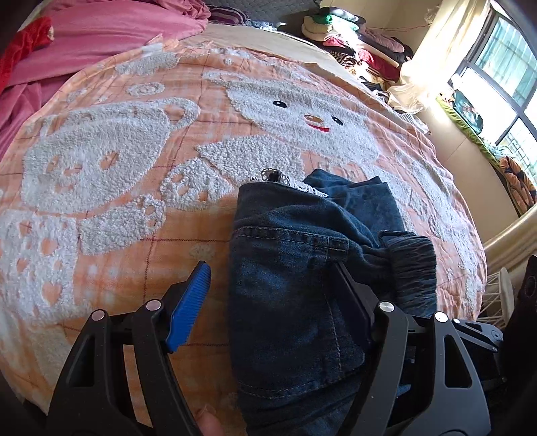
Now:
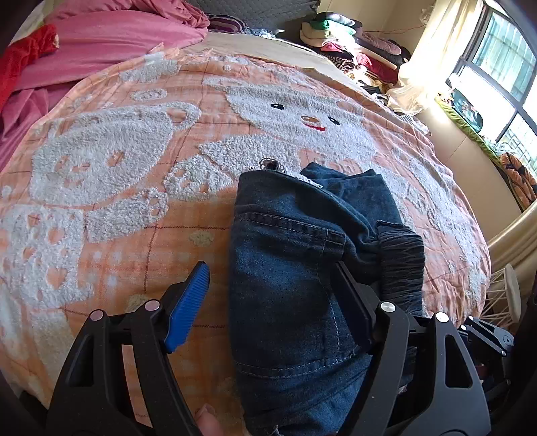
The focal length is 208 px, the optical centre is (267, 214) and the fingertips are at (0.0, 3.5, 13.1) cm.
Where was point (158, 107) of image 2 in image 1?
[155, 104]
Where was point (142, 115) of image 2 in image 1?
[137, 113]
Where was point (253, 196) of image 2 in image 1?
[254, 209]
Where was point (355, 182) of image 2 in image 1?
[361, 190]
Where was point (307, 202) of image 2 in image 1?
[311, 212]
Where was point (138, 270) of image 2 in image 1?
[136, 288]
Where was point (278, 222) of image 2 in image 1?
[276, 234]
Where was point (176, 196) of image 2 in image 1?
[173, 204]
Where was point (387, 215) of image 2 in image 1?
[391, 226]
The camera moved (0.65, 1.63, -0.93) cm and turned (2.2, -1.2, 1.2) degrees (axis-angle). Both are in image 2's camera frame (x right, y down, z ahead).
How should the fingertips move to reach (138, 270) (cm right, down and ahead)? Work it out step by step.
In image 1: (136, 288)
Lens distortion: too large to triangulate
Depth by eye ≈ 12.6 cm
Right of the camera ≈ -9.5 cm
Down from the camera ≈ 4.1 cm
Offset = (right, down, depth) - fingertips = (-9.5, 4.1, 12.6) - (0.0, 3.5, 13.1) = (-9.5, 0.6, -0.5) cm
If I closed now, would that point be between the fingertips? no
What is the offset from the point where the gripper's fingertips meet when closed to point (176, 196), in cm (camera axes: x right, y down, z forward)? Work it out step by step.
In image 1: (173, 204)
Lens distortion: too large to triangulate
Depth by eye ≈ 17.4 cm
Right of the camera ≈ -8.3 cm
Down from the camera ≈ -1.6 cm
Offset = (right, down, depth) - fingertips = (-8.3, -1.6, 17.4) - (0.0, 3.5, 13.1) = (-8.3, -5.1, 4.3) cm
If I closed now, would that point be between the fingertips? no
